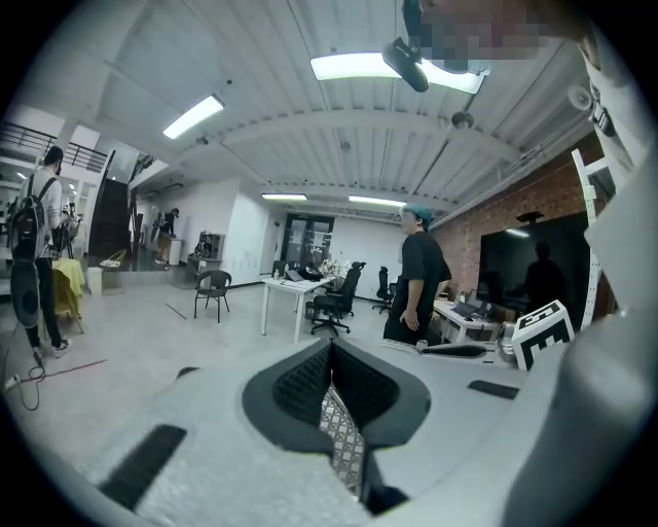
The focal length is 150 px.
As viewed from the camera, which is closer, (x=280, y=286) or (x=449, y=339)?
(x=280, y=286)

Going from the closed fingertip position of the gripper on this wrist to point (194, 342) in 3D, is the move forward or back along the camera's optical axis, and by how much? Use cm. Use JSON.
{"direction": "forward", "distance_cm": 122.7}

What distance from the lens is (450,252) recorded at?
9.508 feet

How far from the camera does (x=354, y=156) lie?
2.346 meters

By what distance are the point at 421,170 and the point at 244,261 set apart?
4658 mm

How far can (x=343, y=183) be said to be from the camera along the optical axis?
11.102 ft

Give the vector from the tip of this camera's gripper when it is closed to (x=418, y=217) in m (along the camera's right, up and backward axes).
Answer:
(0.728, 0.422, -1.037)

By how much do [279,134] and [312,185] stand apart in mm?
1760

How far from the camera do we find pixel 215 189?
135.33 inches

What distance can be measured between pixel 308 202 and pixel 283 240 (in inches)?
64.87

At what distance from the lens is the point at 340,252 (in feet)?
15.756

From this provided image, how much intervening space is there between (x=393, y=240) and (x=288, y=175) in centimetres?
346.0

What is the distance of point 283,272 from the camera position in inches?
88.88

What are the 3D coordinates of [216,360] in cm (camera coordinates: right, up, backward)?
(-113.4, -98.9, -120.5)

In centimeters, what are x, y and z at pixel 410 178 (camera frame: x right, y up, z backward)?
(158.1, 163.2, -259.9)

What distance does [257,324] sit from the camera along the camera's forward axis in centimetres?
218.9

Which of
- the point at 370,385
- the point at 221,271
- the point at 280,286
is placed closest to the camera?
the point at 370,385

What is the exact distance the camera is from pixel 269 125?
163.4 cm

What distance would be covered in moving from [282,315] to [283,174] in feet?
10.159

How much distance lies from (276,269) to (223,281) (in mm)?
1027

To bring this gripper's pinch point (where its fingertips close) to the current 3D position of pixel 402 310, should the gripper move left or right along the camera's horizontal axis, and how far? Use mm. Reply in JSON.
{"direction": "right", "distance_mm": 519}

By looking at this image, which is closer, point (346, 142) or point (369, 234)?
point (346, 142)

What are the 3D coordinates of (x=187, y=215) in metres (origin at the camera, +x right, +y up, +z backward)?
(-4.212, 1.400, -3.573)

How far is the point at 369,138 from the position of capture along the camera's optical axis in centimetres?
184.1

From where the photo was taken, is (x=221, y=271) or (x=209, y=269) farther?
(x=209, y=269)

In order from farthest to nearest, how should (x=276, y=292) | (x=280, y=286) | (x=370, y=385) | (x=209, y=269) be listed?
(x=276, y=292), (x=209, y=269), (x=280, y=286), (x=370, y=385)

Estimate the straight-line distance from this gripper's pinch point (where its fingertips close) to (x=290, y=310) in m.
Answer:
3.204
